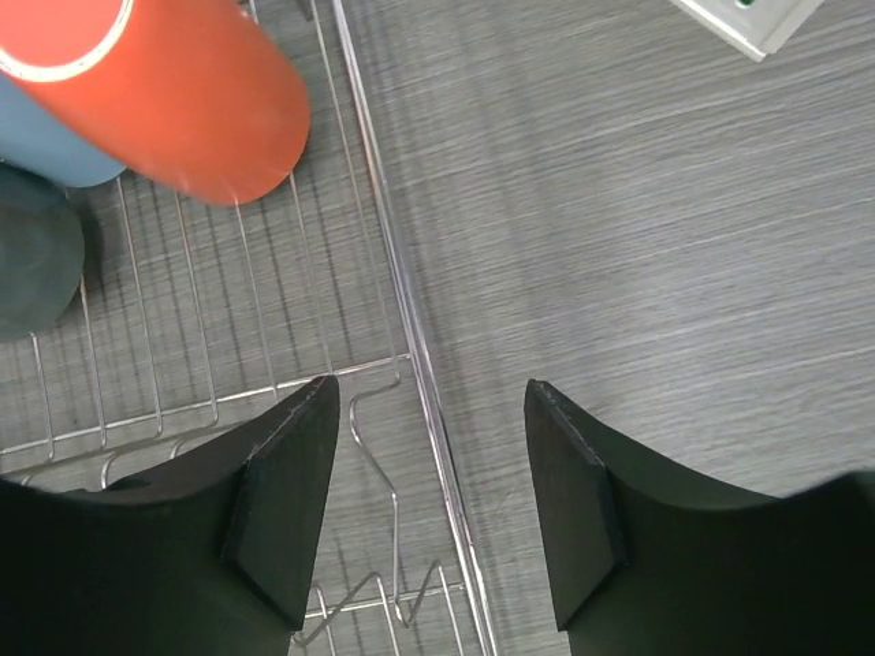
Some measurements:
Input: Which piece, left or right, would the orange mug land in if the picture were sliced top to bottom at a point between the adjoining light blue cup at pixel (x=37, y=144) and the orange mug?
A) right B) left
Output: A) right
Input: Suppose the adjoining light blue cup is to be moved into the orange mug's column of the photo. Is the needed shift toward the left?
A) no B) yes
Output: A) no
